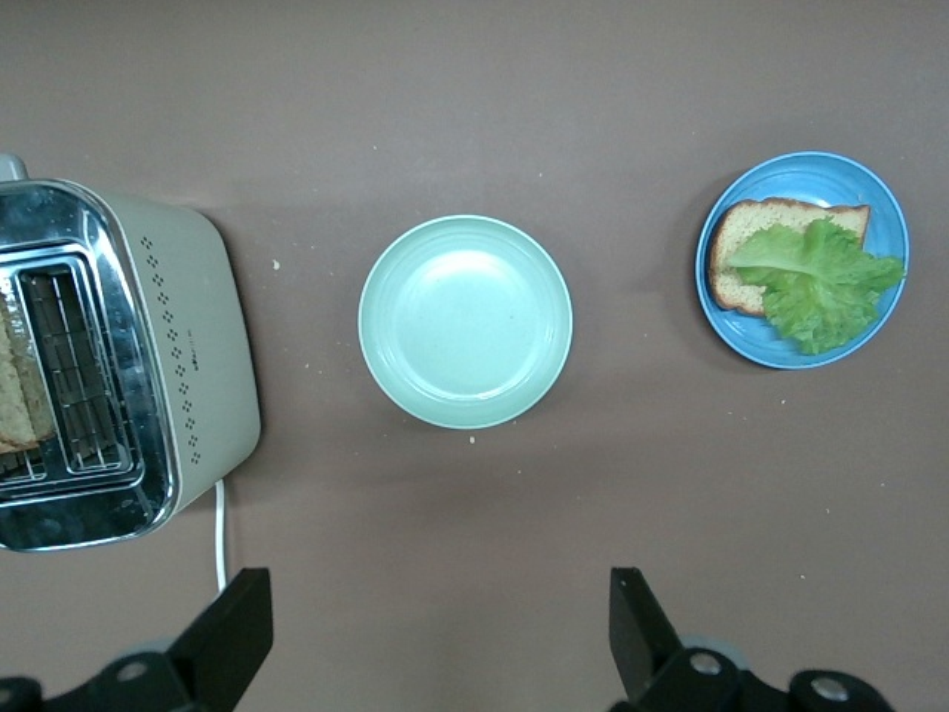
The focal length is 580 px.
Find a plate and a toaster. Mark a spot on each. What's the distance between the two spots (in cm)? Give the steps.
Plate: at (466, 318), depth: about 54.9 cm
Toaster: at (123, 319), depth: about 37.3 cm
Offset in the image plane: about 22.0 cm
Depth offset = 54.9 - 37.3 = 17.6 cm
Distance = sqrt(offset in the image plane^2 + depth offset^2) = sqrt(22.0^2 + 17.6^2) = 28.2 cm
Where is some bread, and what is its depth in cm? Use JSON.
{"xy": [749, 215], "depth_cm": 52.3}
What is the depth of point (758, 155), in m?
0.54
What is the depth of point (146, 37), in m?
0.51
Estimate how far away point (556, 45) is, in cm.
51.9
